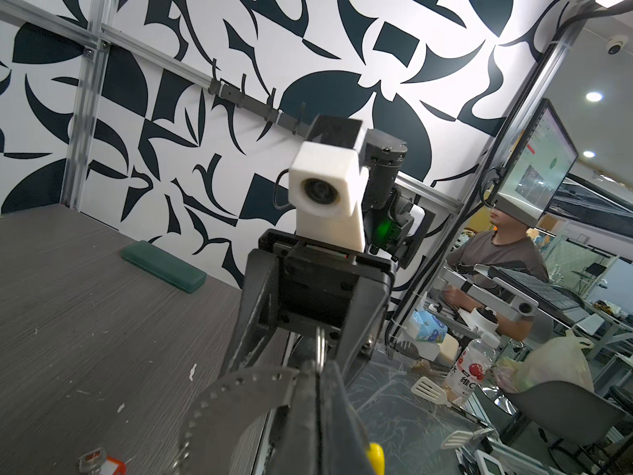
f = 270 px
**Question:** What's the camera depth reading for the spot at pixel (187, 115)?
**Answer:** 0.70 metres

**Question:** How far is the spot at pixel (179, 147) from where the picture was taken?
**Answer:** 0.73 metres

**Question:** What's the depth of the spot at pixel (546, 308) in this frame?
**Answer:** 0.47 metres

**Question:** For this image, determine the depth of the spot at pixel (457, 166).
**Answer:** 0.69 metres

